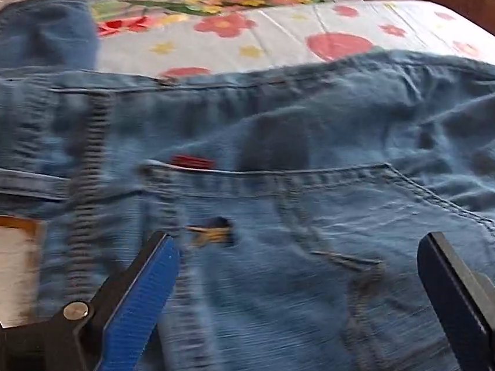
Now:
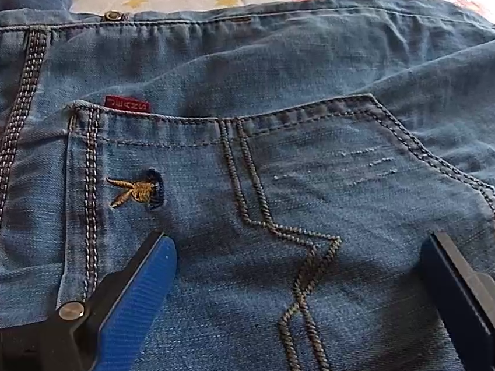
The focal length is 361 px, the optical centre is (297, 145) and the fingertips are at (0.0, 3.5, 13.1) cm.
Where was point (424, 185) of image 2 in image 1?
[440, 221]
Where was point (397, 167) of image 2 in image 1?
[416, 210]
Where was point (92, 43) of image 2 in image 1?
[150, 106]
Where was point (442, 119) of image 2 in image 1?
[452, 168]
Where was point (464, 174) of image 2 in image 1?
[469, 212]
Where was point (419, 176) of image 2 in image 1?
[435, 215]
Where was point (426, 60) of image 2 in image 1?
[438, 110]
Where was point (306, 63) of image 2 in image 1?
[340, 114]
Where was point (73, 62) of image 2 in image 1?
[134, 123]
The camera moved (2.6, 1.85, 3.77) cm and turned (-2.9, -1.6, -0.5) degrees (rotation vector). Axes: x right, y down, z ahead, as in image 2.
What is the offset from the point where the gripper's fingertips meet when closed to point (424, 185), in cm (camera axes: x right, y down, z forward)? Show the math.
In image 1: (440, 221)
Lens distortion: too large to triangulate
Estimated depth ≈ 13.6 cm
Right of the camera ≈ 5.1 cm
Down from the camera ≈ 1.6 cm
From the fingertips = (right, down, depth) - fingertips = (5.1, 1.6, 13.6) - (0.0, 3.5, 13.1) = (5.1, -1.9, 0.5) cm
Is that point where the fingertips would close? no
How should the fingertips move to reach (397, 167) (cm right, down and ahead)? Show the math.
In image 1: (416, 210)
Lens distortion: too large to triangulate
Estimated depth ≈ 14.4 cm
Right of the camera = (x - centre x) * depth / focal length = (397 - 297) * 14.4 / 361 = 4.0 cm
Down from the camera = (y - centre y) * depth / focal length = (167 - 145) * 14.4 / 361 = 0.9 cm
From the fingertips = (right, down, depth) - fingertips = (4.0, 0.9, 14.4) - (0.0, 3.5, 13.1) = (4.0, -2.6, 1.3) cm
Is that point where the fingertips would close? no
